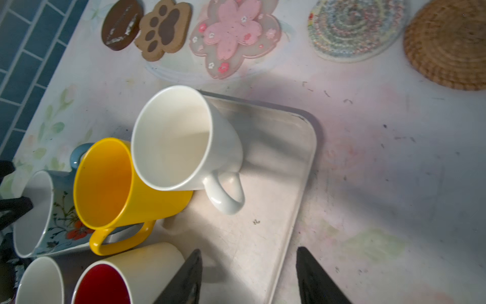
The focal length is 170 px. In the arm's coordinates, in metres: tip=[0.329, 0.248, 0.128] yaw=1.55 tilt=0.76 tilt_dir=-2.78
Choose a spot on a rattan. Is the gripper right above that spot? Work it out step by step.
Rattan: at (444, 42)
Where the gripper would land: (277, 227)
Gap right in the image ≈ 0.177 m
Gap up in the image ≈ 0.174 m
Image right, in the arm's axes = (cos(yaw), sin(yaw)) = (cos(1.55), sin(1.55)) = (0.021, 1.000)
Image up, in the arm's axes = (-sin(yaw), cos(yaw)) = (-1.000, 0.021)
Move = gap right · image right + gap up · image up = 0.177 · (0.021, 1.000) + 0.174 · (-1.000, 0.021) = (-0.170, 0.181) m
New position = tip + move = (0.329, 0.248) + (-0.170, 0.181) = (0.159, 0.429) m
Length of the move = √((-0.170)² + 0.181²) = 0.248 m
Lined up (within 0.02 m)? 0.248 ≥ 0.02, so no
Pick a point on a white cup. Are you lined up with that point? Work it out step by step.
White cup: at (167, 146)
Where the gripper would land: (277, 227)
Gap right in the image ≈ -0.099 m
Gap up in the image ≈ 0.080 m
Image right, in the arm's axes = (cos(yaw), sin(yaw)) = (cos(1.55), sin(1.55)) = (0.021, 1.000)
Image up, in the arm's axes = (-sin(yaw), cos(yaw)) = (-1.000, 0.021)
Move = gap right · image right + gap up · image up = -0.099 · (0.021, 1.000) + 0.080 · (-1.000, 0.021) = (-0.082, -0.097) m
New position = tip + move = (0.329, 0.248) + (-0.082, -0.097) = (0.247, 0.151) m
Length of the move = √((-0.082)² + (-0.097)²) = 0.127 m
Lined up (within 0.02 m)? 0.127 ≥ 0.02, so no
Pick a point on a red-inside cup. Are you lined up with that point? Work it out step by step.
Red-inside cup: at (102, 287)
Where the gripper would land: (277, 227)
Gap right in the image ≈ -0.185 m
Gap up in the image ≈ -0.057 m
Image right, in the arm's axes = (cos(yaw), sin(yaw)) = (cos(1.55), sin(1.55)) = (0.021, 1.000)
Image up, in the arm's axes = (-sin(yaw), cos(yaw)) = (-1.000, 0.021)
Move = gap right · image right + gap up · image up = -0.185 · (0.021, 1.000) + (-0.057) · (-1.000, 0.021) = (0.053, -0.186) m
New position = tip + move = (0.329, 0.248) + (0.053, -0.186) = (0.382, 0.062) m
Length of the move = √(0.053² + (-0.186)²) = 0.193 m
Lined up (within 0.02 m)? 0.193 ≥ 0.02, so no
